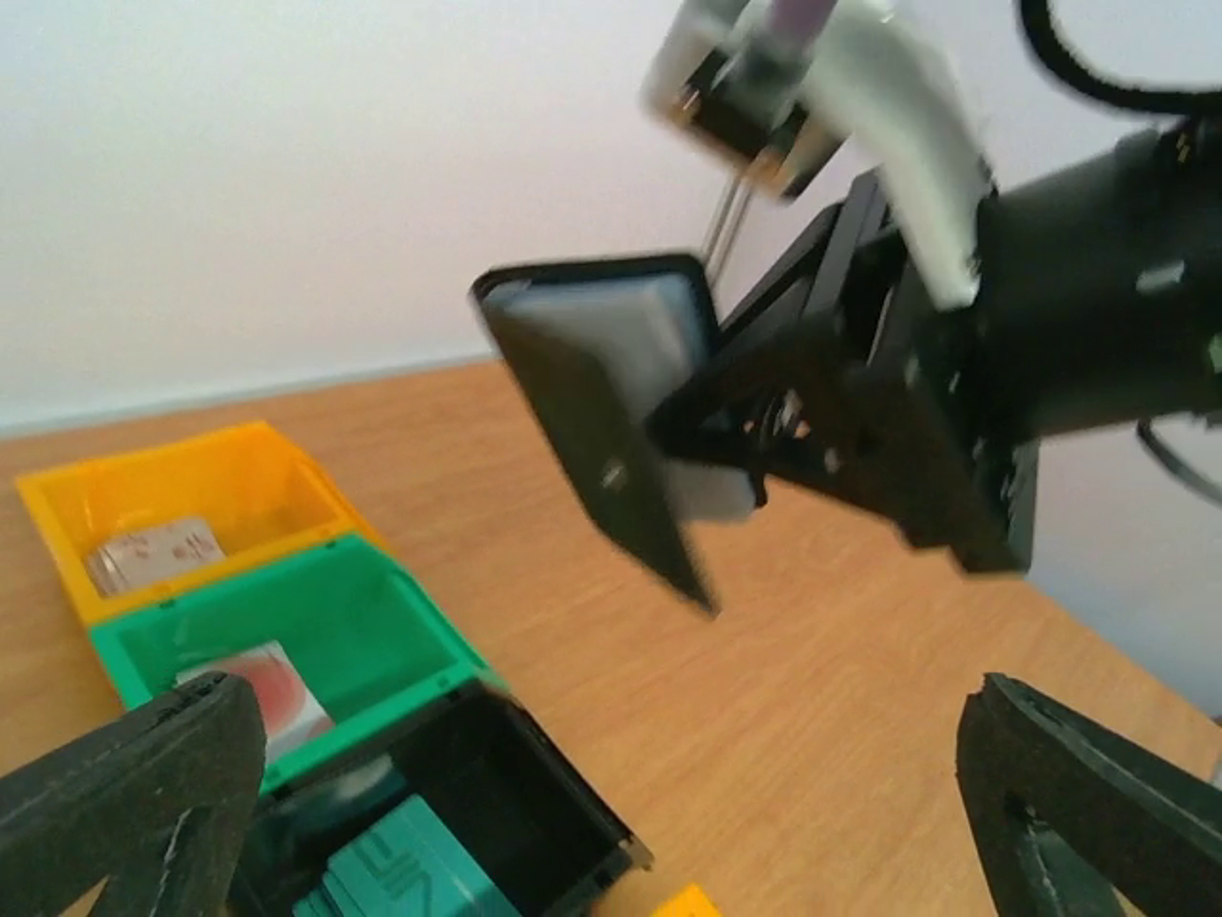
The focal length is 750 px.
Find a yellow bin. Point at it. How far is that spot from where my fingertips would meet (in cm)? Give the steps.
Where the fingertips would meet: pixel (609, 718), depth: about 9.5 cm
Yellow bin: pixel (270, 501), depth: about 53.2 cm
Ahead = object depth - fingertip depth = 53.2 - 9.5 = 43.7 cm
Right of the fingertips: about -24.0 cm
Down from the fingertips: about 0.1 cm
Total distance = sqrt(ahead^2 + right^2 + down^2) = sqrt(43.7^2 + (-24.0)^2 + 0.1^2) = 49.9 cm
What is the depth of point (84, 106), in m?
0.47
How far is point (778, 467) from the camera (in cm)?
21.1
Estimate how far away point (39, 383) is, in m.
0.56
